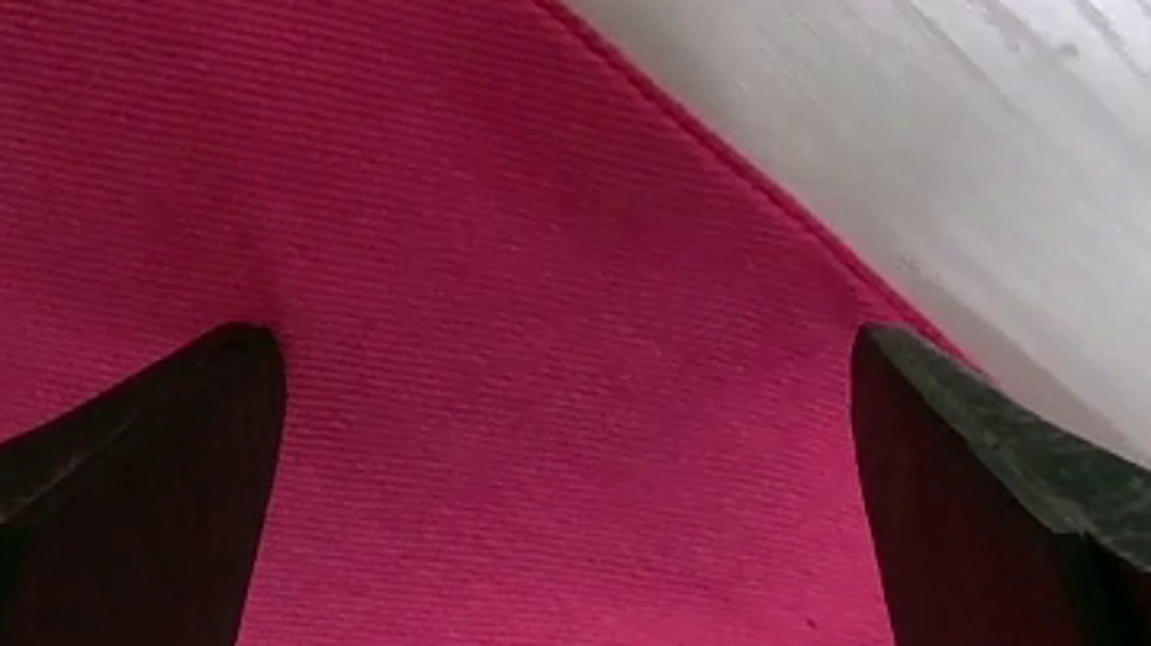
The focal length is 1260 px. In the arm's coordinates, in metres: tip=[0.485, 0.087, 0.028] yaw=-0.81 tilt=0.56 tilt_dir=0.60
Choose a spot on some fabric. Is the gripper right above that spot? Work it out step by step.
Fabric: pixel (17, 49)
Where the gripper would land: (556, 318)
Offset right in the picture ≈ -0.060 m
Offset up in the picture ≈ 0.036 m
Picture right, in the arm's axes = (cos(yaw), sin(yaw)) = (cos(-0.81), sin(-0.81)) = (0.689, -0.724)
Picture up, in the arm's axes = (-sin(yaw), cos(yaw)) = (0.724, 0.689)
Move = offset right × picture right + offset up × picture up = -0.060 × (0.689, -0.724) + 0.036 × (0.724, 0.689) = (-0.015, 0.068) m
Goal = tip + move = (0.485, 0.087) + (-0.015, 0.068) = (0.470, 0.155) m
Length of the move = √((-0.015)² + 0.068²) = 0.070 m
Lined up (within 0.02 m)? 0.070 ≥ 0.02, so no
